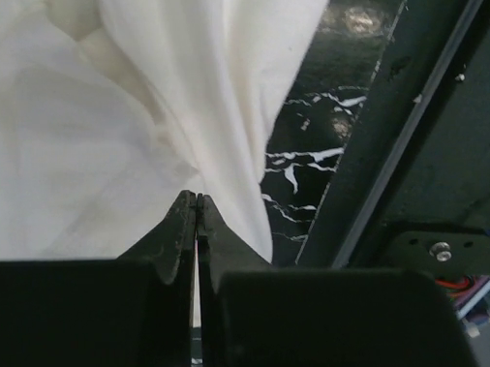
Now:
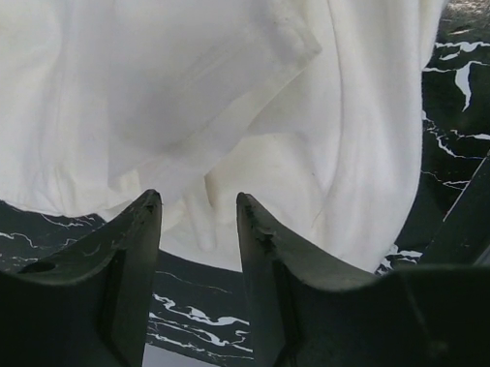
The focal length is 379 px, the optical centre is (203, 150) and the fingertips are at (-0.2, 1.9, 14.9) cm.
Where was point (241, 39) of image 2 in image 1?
[129, 174]
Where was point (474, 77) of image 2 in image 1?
[297, 173]
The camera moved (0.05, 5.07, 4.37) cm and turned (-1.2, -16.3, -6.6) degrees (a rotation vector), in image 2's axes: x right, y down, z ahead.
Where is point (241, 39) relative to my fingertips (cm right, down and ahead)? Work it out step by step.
Match in image 1: (129, 174)
Lens distortion: small
With the camera's turn undone = (129, 174) rotated by (1.2, 16.3, 6.6) degrees = (236, 163)
Parallax in y = 163 - 39 = 124 px
Pixels from centre = 163 - 150 = 13 px
Depth = (focal length × move down - pixels from centre × move ahead) / parallax = (379 × 5.07 - 13 × 4.37) / 124 = (1921.53 - 56.81) / 124 = 1864.72 / 124 = 15.0 cm
Right of the camera = (x - centre x) × depth / focal length = (241 - 203) × 15.0 / 379 = 1.5 cm
Down from the camera = (y - centre y) × depth / focal length = (39 - 150) × 15.0 / 379 = -4.4 cm
From the fingertips = (right, down, depth) - fingertips = (1.5, -4.4, 15.0) - (-0.2, 1.9, 14.9) = (1.7, -6.3, 0.1) cm
Between the fingers? no
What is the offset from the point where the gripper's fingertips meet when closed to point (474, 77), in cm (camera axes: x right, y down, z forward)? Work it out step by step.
Match in image 1: (297, 173)
Lens distortion: small
With the camera's turn undone = (297, 173) rotated by (1.2, 16.3, 6.6) degrees = (420, 186)
Parallax in y = 186 - 77 = 109 px
Pixels from centre = 186 - 150 = 36 px
Depth = (focal length × move down - pixels from centre × move ahead) / parallax = (379 × 5.07 - 36 × 4.37) / 109 = (1921.53 - 157.32) / 109 = 1764.21 / 109 = 16.2 cm
Right of the camera ≈ 11.8 cm
Down from the camera ≈ -3.1 cm
From the fingertips = (right, down, depth) - fingertips = (11.8, -3.1, 16.2) - (-0.2, 1.9, 14.9) = (12.0, -5.0, 1.3) cm
Between the fingers? no
